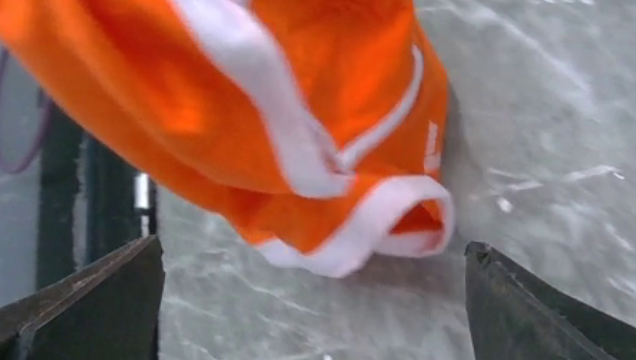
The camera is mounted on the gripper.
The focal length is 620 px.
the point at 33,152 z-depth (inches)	21.6
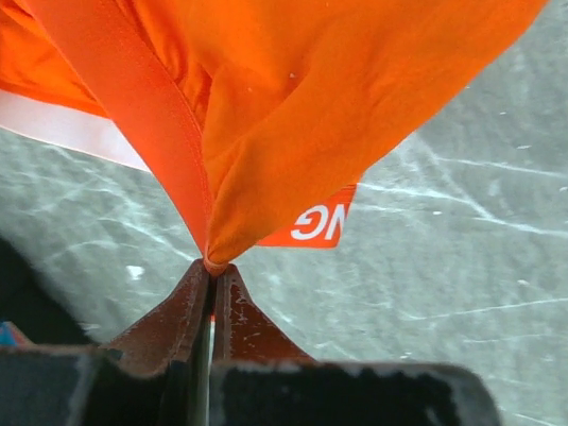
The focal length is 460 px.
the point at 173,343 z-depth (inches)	3.1
